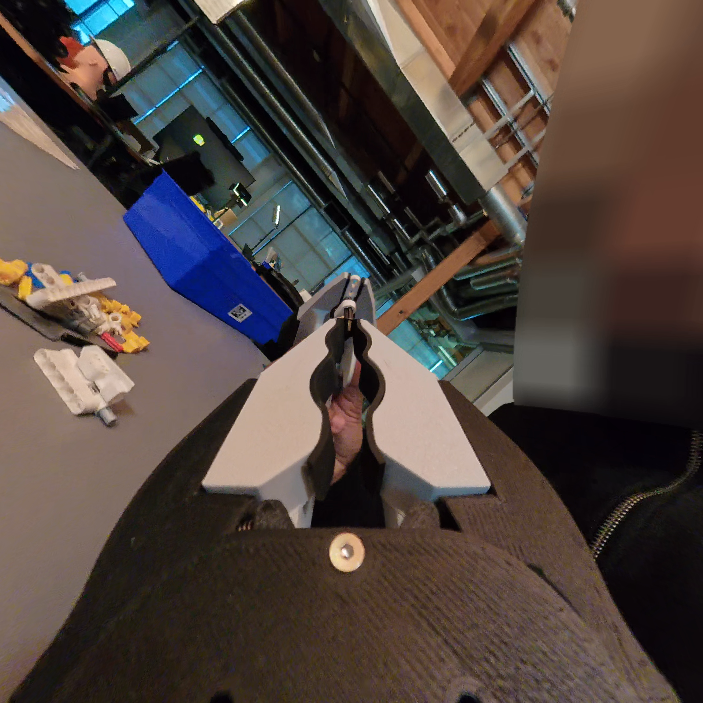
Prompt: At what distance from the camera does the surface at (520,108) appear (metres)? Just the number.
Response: 2.59

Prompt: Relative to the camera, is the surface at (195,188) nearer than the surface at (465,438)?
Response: no

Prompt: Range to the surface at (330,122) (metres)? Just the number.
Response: 4.43

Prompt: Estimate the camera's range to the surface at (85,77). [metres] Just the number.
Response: 1.90

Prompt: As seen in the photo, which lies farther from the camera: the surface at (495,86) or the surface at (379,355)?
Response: surface at (495,86)

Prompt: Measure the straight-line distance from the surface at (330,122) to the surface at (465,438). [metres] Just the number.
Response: 5.58

